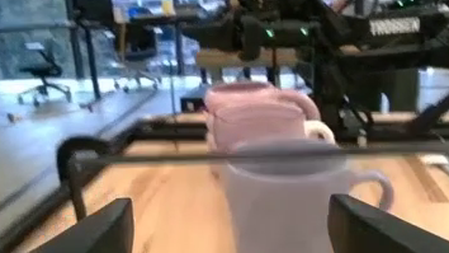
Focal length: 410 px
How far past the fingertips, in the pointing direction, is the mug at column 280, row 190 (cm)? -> 13.7
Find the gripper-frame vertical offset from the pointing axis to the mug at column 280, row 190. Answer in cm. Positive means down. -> 6.1
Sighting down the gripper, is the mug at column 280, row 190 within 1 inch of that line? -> No
